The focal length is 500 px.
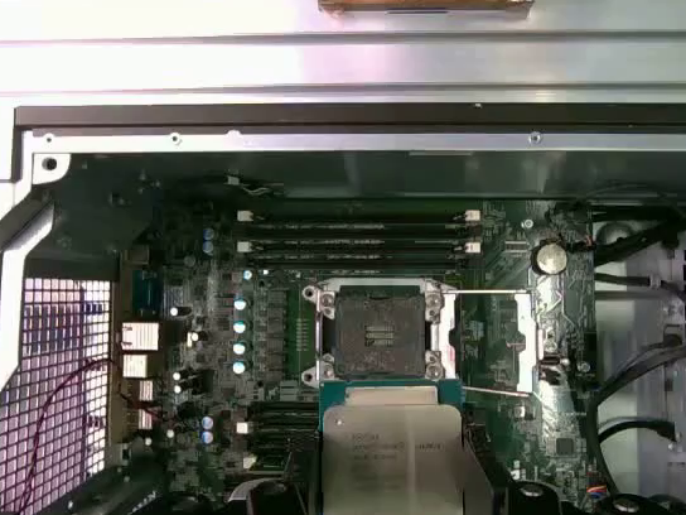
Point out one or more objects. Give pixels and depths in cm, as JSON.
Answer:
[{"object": "thin locking lever", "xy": [502, 389], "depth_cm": 32.5}, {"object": "cpu cover", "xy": [503, 337], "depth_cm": 32.7}]

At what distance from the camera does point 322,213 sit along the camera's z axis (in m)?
0.339

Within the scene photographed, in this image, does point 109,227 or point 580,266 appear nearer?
point 109,227

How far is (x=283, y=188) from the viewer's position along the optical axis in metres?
0.329

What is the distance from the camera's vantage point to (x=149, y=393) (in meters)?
0.323

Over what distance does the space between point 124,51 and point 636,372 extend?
40.0 centimetres

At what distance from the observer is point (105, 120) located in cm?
19.5

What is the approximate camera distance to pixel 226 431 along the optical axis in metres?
0.332

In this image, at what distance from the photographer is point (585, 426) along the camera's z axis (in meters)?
0.320

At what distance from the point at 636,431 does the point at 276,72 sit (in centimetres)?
35.3

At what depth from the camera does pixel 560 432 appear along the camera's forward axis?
12.64 inches

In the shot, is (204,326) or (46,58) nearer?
(204,326)

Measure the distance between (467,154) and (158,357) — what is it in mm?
231

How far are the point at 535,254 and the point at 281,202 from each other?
17.3cm

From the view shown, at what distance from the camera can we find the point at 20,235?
210mm

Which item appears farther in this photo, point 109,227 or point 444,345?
point 444,345

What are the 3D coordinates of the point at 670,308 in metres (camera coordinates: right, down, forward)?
(0.225, 0.035, 0.333)

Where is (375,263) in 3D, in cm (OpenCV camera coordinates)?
(2.2, 0.4, 33.4)
